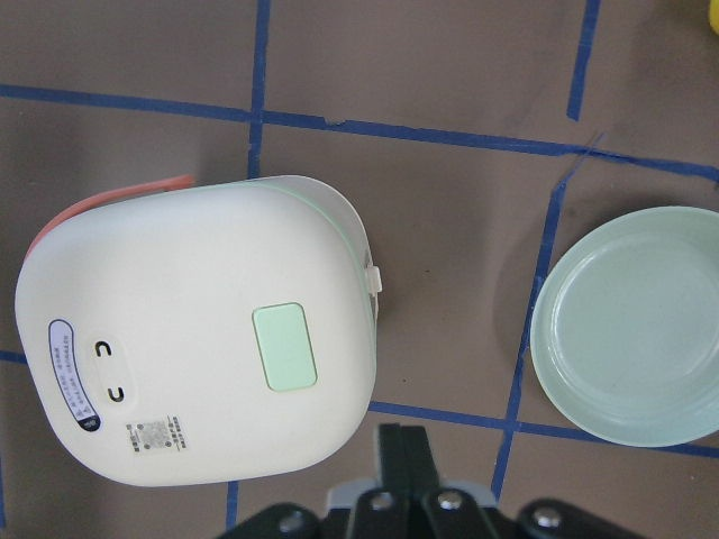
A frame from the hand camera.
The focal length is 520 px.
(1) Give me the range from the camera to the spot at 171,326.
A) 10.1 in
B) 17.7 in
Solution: A) 10.1 in
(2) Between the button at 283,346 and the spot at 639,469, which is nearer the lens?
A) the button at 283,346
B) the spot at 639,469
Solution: A) the button at 283,346
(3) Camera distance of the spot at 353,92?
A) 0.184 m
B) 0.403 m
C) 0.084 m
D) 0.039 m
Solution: B) 0.403 m
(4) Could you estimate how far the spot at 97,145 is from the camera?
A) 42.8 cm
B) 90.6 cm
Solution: A) 42.8 cm
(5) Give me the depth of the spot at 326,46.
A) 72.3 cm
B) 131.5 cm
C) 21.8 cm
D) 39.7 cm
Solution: D) 39.7 cm
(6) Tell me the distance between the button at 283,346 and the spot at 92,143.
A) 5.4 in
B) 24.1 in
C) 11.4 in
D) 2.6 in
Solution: C) 11.4 in
